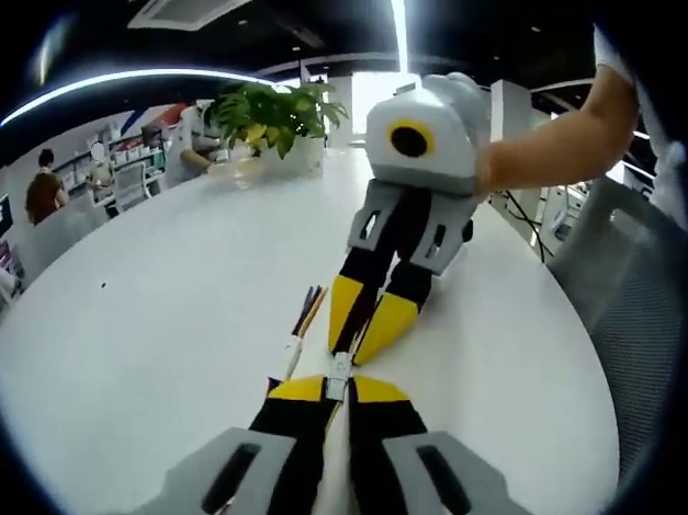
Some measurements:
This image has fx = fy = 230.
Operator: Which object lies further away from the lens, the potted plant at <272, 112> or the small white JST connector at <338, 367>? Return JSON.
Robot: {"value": "potted plant"}
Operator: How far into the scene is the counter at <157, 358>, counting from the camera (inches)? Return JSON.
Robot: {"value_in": 4.8}
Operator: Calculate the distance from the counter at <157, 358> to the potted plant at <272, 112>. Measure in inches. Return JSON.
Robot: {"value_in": 24.3}
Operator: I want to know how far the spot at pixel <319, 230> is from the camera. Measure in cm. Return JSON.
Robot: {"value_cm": 30.8}
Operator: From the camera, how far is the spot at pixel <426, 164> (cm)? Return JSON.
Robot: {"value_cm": 13.3}
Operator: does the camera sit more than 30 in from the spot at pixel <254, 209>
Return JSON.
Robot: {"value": false}
